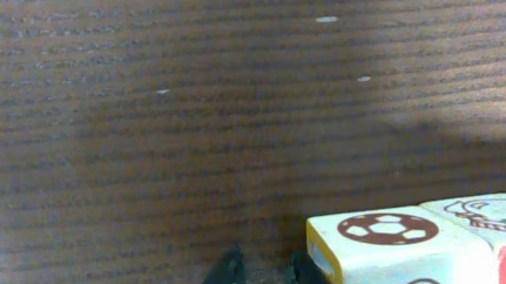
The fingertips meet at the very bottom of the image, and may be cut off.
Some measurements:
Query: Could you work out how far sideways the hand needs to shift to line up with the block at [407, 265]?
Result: Right: 2.8 centimeters.
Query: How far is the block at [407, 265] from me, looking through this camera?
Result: 7.4 centimeters.
